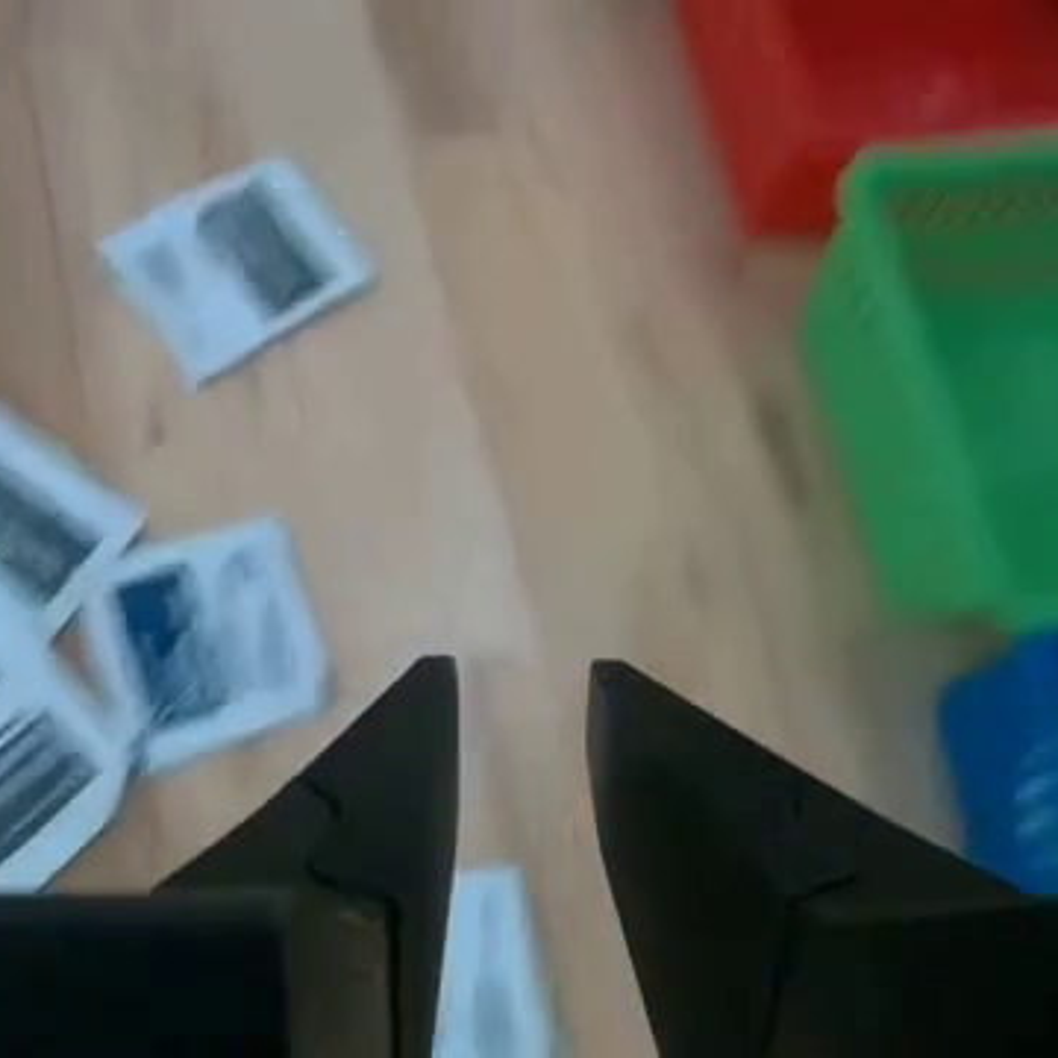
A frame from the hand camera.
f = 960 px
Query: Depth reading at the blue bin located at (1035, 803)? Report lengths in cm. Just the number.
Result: 20.3
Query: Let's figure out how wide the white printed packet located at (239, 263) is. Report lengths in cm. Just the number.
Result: 5.7
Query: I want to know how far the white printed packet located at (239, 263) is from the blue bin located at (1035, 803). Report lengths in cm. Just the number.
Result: 23.0
